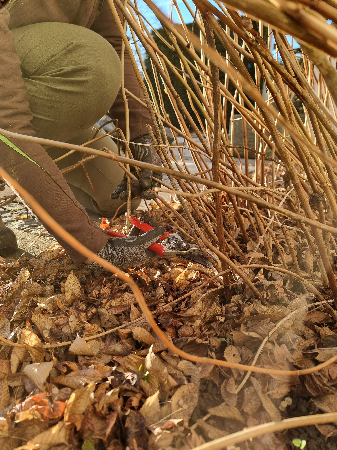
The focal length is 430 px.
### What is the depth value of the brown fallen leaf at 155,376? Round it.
It's about 54 centimetres away.

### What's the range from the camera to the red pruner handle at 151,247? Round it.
Its depth is about 77 centimetres.

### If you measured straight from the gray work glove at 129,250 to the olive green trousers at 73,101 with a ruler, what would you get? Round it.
Best guess: 29 centimetres.

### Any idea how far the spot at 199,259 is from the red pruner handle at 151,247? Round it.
9 centimetres

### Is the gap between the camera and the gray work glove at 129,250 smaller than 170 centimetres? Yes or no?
Yes

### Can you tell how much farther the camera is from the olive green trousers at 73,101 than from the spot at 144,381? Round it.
Around 25 centimetres, I think.

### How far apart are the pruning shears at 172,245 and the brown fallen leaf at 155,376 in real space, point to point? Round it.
The distance is about 29 centimetres.

